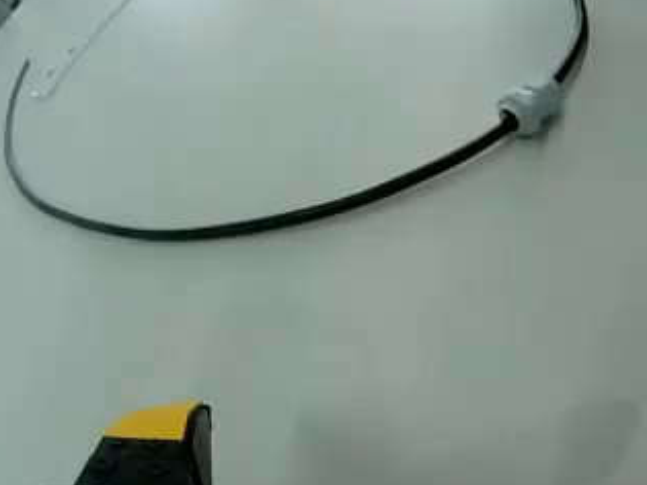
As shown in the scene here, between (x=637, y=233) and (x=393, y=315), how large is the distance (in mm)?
114

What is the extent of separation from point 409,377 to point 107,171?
240 mm

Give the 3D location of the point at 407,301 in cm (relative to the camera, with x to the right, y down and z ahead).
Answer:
(3.4, 2.4, 17.7)

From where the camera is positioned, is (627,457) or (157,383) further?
(157,383)

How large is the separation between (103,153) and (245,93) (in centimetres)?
12.1

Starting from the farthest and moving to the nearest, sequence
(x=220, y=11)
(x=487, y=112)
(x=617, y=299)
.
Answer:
(x=220, y=11), (x=487, y=112), (x=617, y=299)

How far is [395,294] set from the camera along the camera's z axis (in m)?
0.180

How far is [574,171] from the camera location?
0.568ft

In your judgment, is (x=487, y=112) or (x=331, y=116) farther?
(x=331, y=116)

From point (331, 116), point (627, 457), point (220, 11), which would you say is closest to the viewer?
point (627, 457)

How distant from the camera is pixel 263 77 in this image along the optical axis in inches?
10.24

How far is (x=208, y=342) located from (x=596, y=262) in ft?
0.588

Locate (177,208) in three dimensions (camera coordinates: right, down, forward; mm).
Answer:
(-85, -18, 239)

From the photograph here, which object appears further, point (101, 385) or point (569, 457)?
point (101, 385)

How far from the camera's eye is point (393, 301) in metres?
0.179

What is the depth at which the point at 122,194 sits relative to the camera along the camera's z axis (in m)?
0.262

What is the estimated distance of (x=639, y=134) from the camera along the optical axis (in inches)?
6.60

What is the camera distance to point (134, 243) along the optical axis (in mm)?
241

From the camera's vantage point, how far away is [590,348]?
14.4cm

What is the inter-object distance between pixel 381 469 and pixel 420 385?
38mm

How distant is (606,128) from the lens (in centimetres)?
17.5

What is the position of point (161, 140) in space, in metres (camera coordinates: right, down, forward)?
(-0.110, -0.063, 0.268)

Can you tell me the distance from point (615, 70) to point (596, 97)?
1.05 inches
